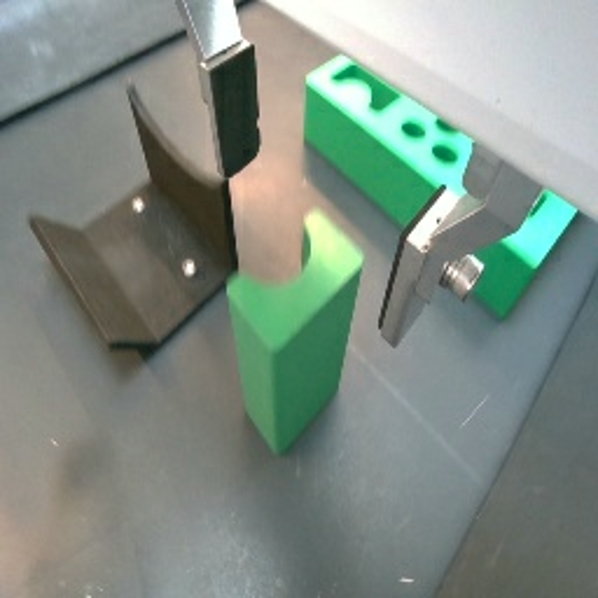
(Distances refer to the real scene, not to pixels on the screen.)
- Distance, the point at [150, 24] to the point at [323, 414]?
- 0.426 m.
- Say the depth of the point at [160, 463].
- 0.228 m.
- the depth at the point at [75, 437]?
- 0.235 m.
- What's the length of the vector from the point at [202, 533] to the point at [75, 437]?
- 0.098 m.
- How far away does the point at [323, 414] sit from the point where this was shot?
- 0.245 m.
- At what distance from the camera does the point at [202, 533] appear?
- 0.211 m.
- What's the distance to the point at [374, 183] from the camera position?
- 0.326 m.
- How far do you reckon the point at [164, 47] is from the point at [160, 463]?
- 0.404 m.
